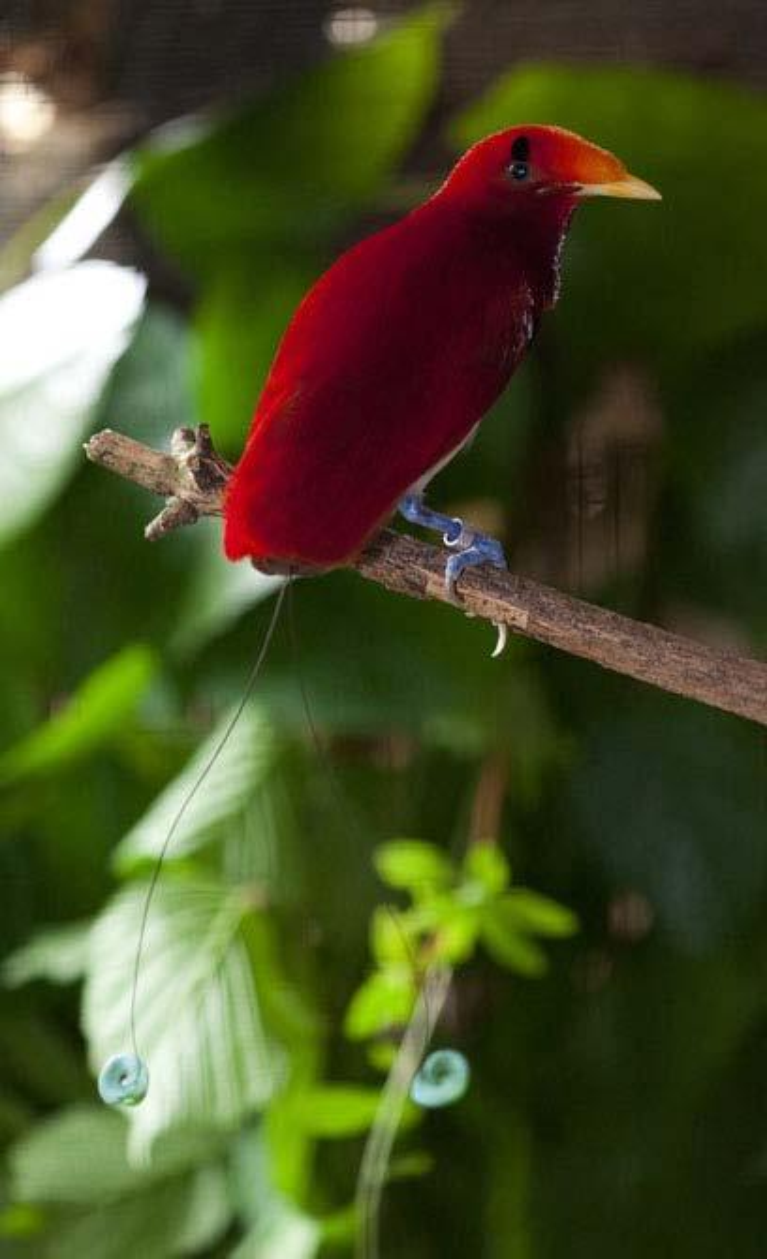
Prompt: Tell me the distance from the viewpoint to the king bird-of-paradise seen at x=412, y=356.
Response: roughly 58.3 centimetres

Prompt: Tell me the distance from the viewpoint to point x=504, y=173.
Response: roughly 58.6 centimetres

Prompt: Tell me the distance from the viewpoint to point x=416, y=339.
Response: roughly 58.5 centimetres

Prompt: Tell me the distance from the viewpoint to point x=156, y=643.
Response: roughly 86.5 centimetres

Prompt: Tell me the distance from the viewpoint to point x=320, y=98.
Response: roughly 85.1 centimetres

